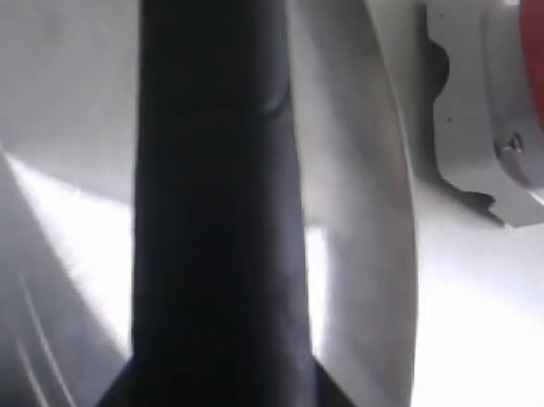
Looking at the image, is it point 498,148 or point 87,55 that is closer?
point 87,55

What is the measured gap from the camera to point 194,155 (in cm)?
7.1

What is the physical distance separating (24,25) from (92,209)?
0.039 m

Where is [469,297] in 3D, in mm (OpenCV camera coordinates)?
(76, 36, 273)

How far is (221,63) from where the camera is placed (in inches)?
2.87

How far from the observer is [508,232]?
0.313 metres

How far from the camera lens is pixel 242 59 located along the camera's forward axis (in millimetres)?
73

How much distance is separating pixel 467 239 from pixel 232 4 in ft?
0.737

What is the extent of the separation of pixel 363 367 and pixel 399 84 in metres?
0.110

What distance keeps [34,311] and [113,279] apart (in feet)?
0.066

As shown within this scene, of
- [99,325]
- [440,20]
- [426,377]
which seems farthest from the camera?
[440,20]

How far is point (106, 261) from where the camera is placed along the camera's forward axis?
5.58 inches

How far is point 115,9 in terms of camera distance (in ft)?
0.506

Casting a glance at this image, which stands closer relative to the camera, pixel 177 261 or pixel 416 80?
pixel 177 261

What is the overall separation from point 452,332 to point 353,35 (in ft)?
0.378

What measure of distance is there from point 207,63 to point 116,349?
85 mm

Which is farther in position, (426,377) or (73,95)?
(426,377)

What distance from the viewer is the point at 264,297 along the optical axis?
0.069m

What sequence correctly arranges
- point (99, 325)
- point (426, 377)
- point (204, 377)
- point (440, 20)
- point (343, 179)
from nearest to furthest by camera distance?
point (204, 377), point (99, 325), point (343, 179), point (426, 377), point (440, 20)

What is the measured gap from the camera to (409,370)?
201 mm

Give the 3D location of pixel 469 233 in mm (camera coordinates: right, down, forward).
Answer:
(78, 12, 282)

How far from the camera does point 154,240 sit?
0.229 ft

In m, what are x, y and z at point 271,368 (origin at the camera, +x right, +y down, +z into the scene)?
(0.000, 0.016, 0.068)
